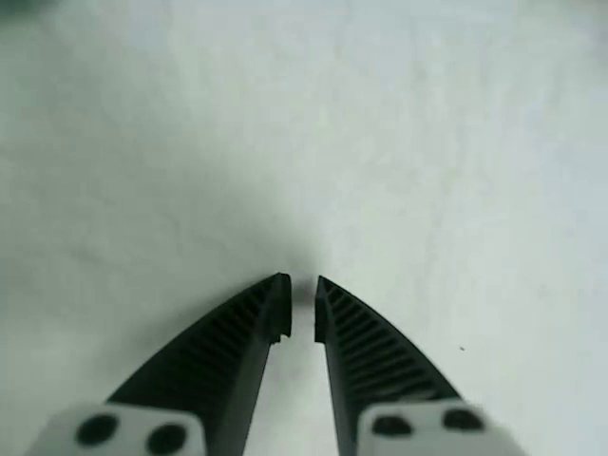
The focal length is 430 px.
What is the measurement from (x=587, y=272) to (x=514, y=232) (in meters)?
0.029

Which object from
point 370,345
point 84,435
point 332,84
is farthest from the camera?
point 332,84

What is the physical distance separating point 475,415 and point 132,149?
10.1 cm

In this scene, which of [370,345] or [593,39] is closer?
[370,345]

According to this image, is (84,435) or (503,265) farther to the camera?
(503,265)

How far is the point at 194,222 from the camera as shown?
0.119 meters

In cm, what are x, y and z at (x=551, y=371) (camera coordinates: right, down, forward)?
(7.7, 4.7, 14.0)

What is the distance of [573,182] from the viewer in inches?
5.22

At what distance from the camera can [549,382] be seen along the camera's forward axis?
141 mm

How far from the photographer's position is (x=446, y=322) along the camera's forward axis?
133mm

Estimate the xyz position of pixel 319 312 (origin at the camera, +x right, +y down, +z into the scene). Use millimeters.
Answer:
(1, 22, 114)

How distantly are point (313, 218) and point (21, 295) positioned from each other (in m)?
0.081

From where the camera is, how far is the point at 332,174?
122 millimetres

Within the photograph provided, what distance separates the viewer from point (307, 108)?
0.390 ft

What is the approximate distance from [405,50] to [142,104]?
7.3cm

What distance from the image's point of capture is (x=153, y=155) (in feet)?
0.377

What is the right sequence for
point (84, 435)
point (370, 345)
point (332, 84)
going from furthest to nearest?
point (332, 84) → point (370, 345) → point (84, 435)

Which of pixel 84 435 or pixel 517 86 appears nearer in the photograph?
pixel 84 435

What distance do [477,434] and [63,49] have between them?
126 mm

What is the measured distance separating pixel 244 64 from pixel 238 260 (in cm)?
5.4

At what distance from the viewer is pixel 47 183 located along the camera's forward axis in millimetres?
112

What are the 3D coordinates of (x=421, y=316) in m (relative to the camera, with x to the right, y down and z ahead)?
(0.033, 0.027, 0.132)

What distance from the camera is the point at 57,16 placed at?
0.353ft
